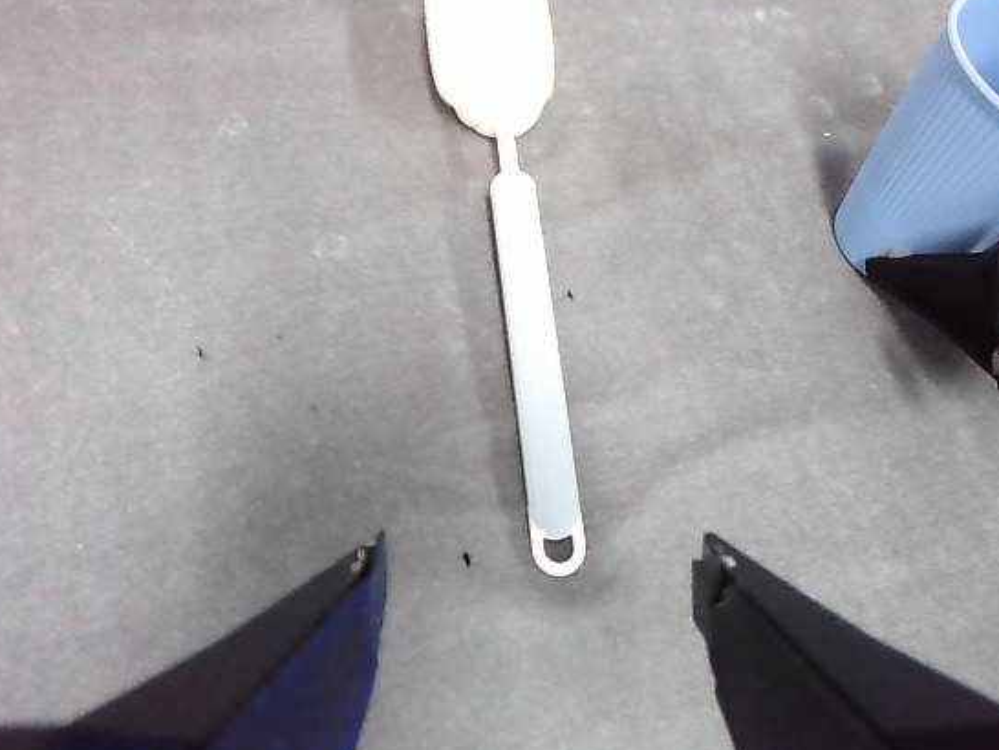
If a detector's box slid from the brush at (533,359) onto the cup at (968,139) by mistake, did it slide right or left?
right
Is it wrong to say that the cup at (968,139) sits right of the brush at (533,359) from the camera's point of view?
no
